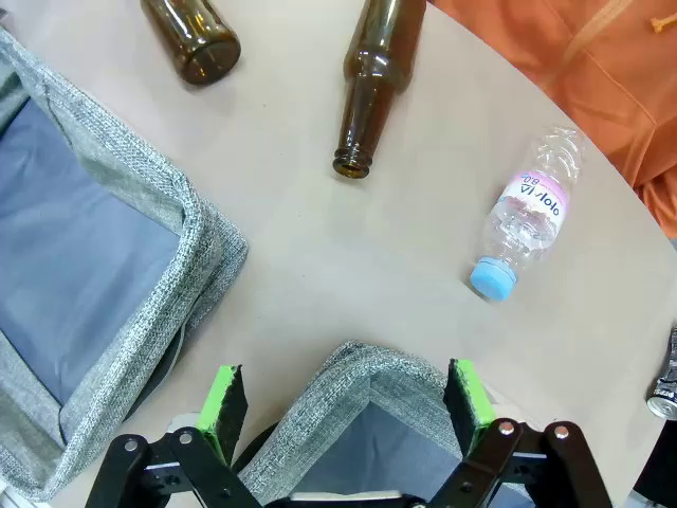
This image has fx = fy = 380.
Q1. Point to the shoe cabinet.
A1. I don't see the shoe cabinet anywhere in the frame.

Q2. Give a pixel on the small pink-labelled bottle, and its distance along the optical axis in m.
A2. (526, 224), 0.27 m

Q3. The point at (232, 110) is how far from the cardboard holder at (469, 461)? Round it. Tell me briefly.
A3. I don't see the cardboard holder anywhere in the frame.

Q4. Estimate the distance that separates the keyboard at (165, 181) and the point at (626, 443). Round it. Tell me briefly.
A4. The camera can't see the keyboard from here.

